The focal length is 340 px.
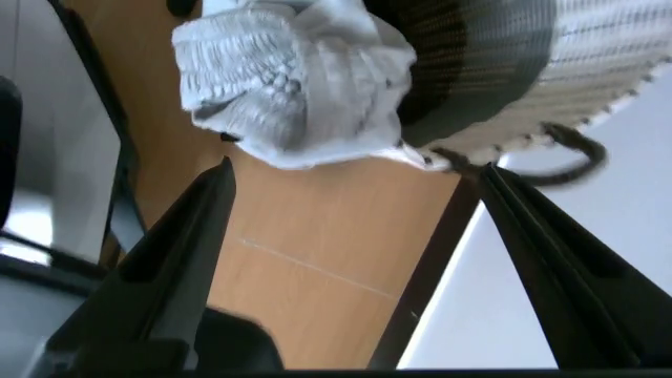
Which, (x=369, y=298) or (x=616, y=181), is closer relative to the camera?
(x=616, y=181)

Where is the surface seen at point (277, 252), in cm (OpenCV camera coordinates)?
(-12.3, 13.5, 73.9)

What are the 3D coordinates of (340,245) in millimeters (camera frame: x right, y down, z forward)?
(14, 124, 771)

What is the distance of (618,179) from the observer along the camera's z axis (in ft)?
1.96

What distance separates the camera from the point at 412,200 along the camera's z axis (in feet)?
2.64

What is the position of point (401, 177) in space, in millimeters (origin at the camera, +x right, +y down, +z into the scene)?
(153, -28, 782)

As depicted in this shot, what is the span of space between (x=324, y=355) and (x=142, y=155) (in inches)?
24.10

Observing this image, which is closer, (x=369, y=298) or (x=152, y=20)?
(x=152, y=20)

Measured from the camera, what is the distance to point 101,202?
0.37 meters

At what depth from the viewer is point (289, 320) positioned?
2.543 ft

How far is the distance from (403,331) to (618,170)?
569 millimetres

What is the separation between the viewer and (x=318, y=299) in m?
0.79

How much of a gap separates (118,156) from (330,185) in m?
0.42

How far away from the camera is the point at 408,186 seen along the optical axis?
793 mm

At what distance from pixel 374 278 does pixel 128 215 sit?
570 millimetres

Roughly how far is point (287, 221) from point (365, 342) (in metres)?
0.40

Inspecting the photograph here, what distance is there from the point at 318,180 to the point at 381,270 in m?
0.28

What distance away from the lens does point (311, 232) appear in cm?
74.1

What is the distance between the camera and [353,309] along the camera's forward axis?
0.83 metres

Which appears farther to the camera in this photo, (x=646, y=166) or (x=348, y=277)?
(x=348, y=277)

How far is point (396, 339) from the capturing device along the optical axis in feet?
2.80
